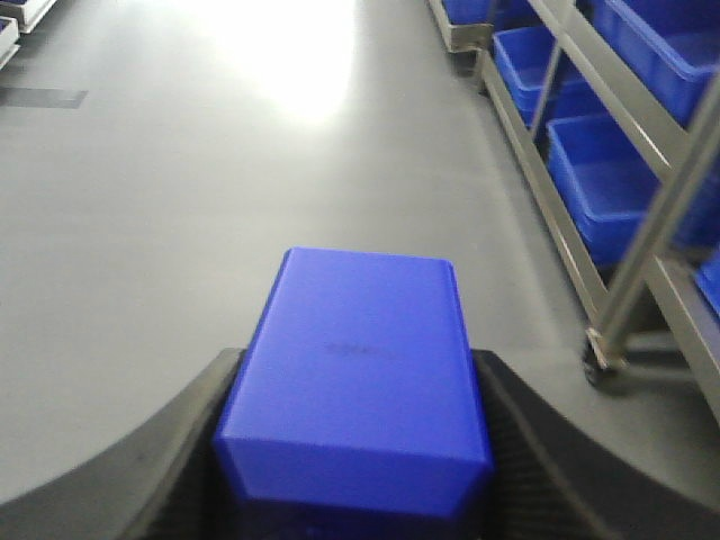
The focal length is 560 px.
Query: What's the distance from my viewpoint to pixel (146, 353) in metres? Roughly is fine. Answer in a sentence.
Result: Pixel (146, 353) sits 1.3 metres from the camera.
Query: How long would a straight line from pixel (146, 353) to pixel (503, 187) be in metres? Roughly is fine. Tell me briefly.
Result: Straight-line distance, pixel (146, 353) to pixel (503, 187): 1.2 metres.
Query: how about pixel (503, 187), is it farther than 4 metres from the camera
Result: No
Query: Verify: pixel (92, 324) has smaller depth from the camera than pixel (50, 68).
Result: Yes
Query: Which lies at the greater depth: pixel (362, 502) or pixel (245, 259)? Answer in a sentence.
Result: Of the two, pixel (362, 502) and pixel (245, 259), the farther is pixel (245, 259).
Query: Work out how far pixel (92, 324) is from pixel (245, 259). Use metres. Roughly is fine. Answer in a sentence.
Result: Pixel (245, 259) lies at a distance from pixel (92, 324) of about 0.4 metres.
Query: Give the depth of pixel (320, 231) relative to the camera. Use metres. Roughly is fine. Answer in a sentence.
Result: From where the picture was taken, pixel (320, 231) is about 1.6 metres away.
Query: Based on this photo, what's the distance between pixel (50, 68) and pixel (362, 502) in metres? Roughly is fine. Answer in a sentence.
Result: The straight-line distance between pixel (50, 68) and pixel (362, 502) is 2.6 metres.
